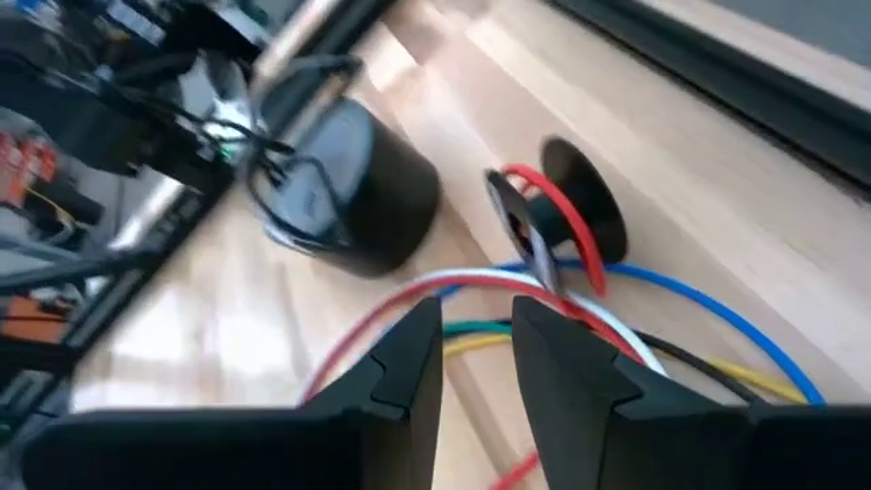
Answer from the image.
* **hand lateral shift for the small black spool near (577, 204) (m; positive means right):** 0.057
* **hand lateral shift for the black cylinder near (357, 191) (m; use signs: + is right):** -0.055
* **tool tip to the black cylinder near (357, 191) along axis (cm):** 15.0
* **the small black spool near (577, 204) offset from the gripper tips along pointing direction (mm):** 106
